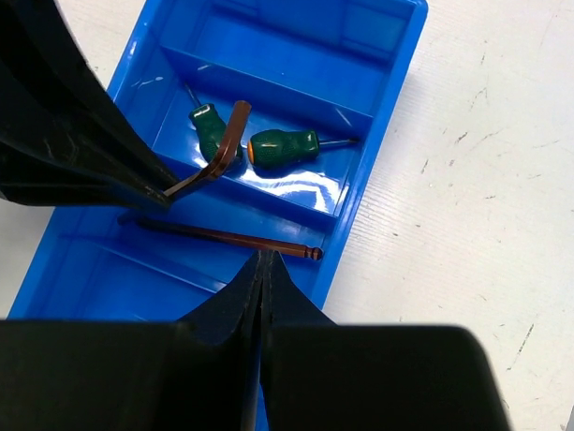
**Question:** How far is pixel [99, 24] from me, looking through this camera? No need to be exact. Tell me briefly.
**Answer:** 14 inches, roughly.

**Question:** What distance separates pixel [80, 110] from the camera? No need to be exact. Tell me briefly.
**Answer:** Its depth is about 6 inches.

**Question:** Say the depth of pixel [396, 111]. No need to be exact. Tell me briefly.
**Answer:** Maybe 13 inches.

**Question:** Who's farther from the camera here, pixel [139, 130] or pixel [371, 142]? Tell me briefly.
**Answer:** Pixel [139, 130] is further.

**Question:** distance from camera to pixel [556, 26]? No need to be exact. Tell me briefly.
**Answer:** About 14 inches from the camera.

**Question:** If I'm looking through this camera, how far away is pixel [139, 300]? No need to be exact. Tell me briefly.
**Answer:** Pixel [139, 300] sits about 13 inches away.

